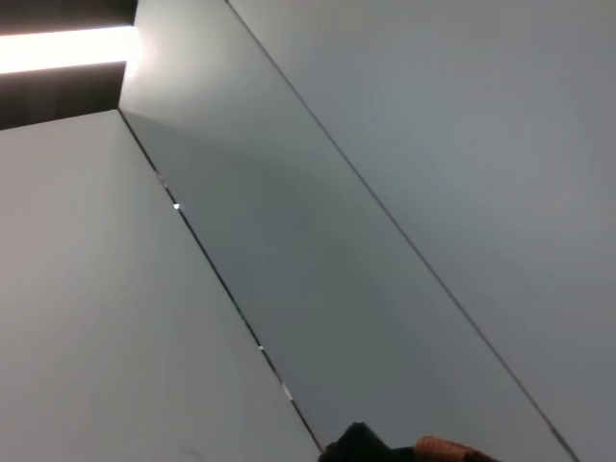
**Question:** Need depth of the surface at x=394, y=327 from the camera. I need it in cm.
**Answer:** Close to 68.0 cm.

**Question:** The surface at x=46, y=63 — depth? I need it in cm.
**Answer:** The depth is 126.1 cm.

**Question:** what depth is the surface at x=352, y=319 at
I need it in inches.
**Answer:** It's roughly 28.9 in from the lens.

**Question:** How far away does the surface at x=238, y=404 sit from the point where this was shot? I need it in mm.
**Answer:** Depth: 864 mm.

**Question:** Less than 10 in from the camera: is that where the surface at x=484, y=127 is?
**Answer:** no

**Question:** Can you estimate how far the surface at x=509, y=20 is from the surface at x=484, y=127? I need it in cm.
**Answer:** That's roughly 9.0 cm.

